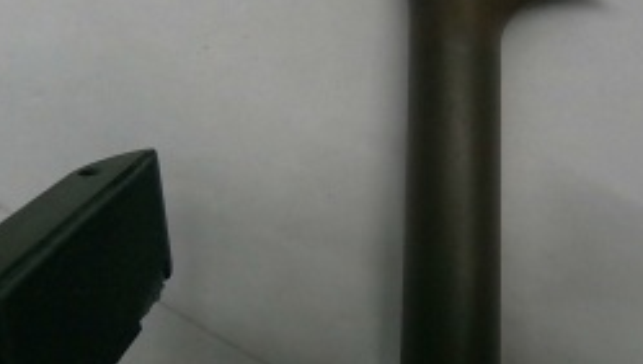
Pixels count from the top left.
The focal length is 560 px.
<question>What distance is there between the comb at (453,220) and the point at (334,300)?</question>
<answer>33 mm</answer>
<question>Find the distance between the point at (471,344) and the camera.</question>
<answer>102 mm</answer>
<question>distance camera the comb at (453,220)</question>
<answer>103 mm</answer>
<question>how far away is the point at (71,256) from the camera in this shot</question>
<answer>70 mm</answer>
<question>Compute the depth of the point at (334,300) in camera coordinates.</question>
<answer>121 mm</answer>
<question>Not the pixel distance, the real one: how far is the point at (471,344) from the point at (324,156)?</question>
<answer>48 mm</answer>
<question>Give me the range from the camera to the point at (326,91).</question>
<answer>122 mm</answer>
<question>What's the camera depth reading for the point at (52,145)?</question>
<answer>128 mm</answer>
